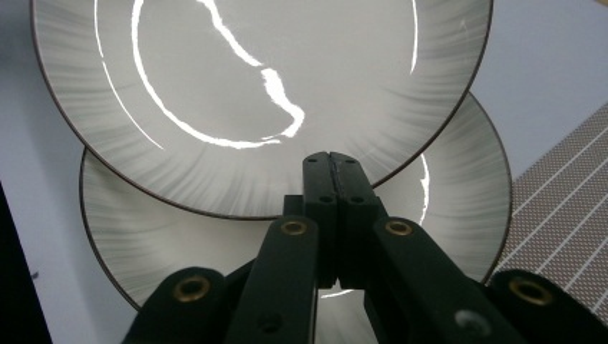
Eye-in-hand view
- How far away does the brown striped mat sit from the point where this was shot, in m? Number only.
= 0.171
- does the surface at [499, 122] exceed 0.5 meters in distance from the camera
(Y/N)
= N.
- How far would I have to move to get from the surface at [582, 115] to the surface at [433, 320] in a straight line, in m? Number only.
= 0.250
